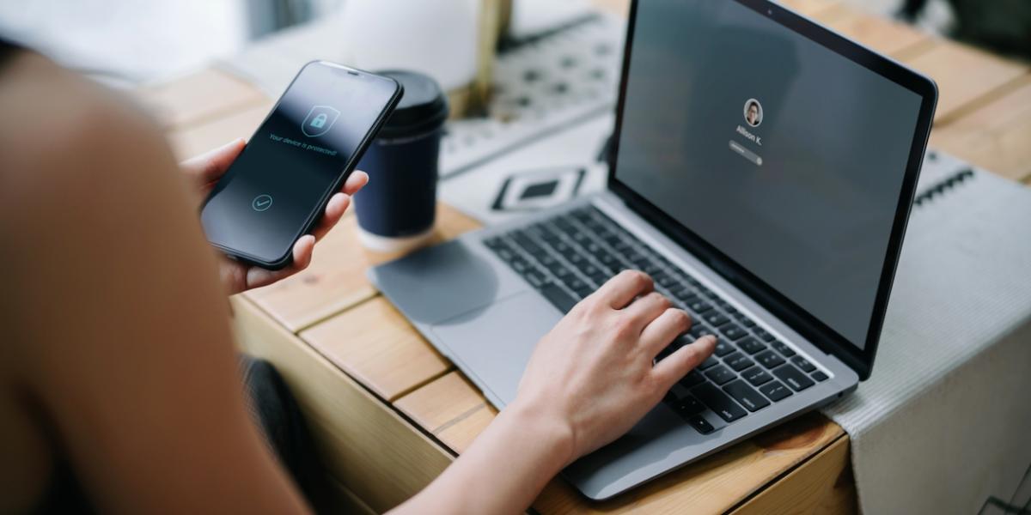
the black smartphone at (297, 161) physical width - 6.4 cm
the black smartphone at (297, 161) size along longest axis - 14.7 cm
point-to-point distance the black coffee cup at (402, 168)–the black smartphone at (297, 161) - 7.8 cm
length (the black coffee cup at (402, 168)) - 12.3 cm
